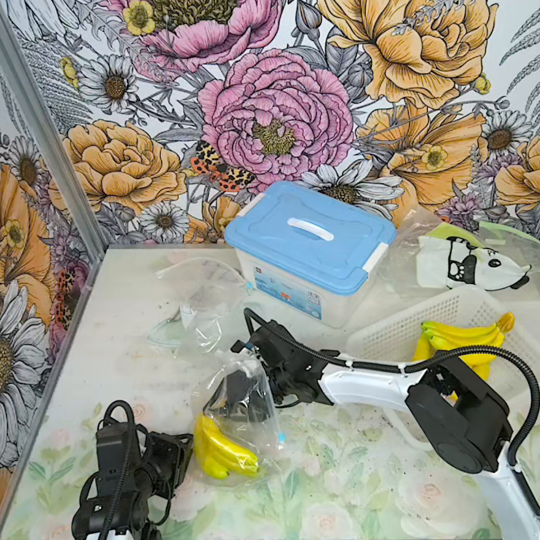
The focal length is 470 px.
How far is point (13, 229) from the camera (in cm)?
91.6
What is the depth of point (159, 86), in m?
0.954
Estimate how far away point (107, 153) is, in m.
1.062
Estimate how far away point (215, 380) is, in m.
0.826
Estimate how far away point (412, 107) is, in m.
0.999
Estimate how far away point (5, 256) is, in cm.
89.2
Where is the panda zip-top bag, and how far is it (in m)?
(507, 258), 1.053 m
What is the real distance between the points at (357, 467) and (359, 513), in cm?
8.1
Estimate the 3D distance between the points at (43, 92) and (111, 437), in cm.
72.5
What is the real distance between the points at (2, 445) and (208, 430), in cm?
40.7
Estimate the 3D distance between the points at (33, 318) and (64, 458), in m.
0.302
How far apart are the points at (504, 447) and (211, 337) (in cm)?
53.7
